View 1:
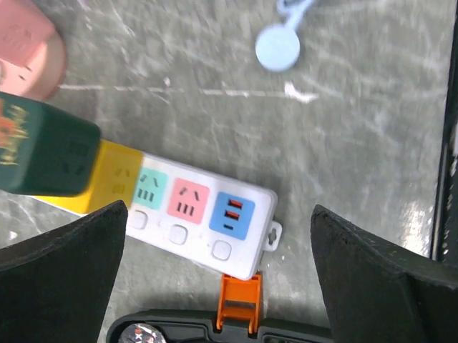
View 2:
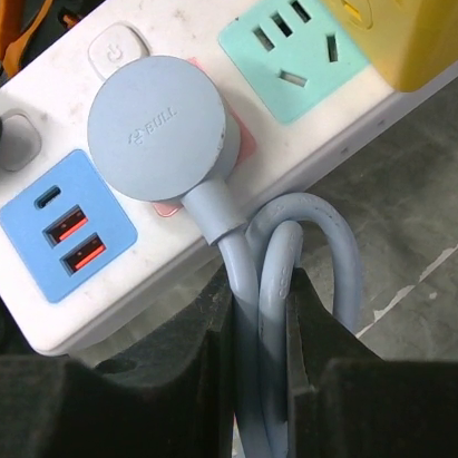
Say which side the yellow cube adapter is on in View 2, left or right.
right

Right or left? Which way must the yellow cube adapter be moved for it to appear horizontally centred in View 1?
right

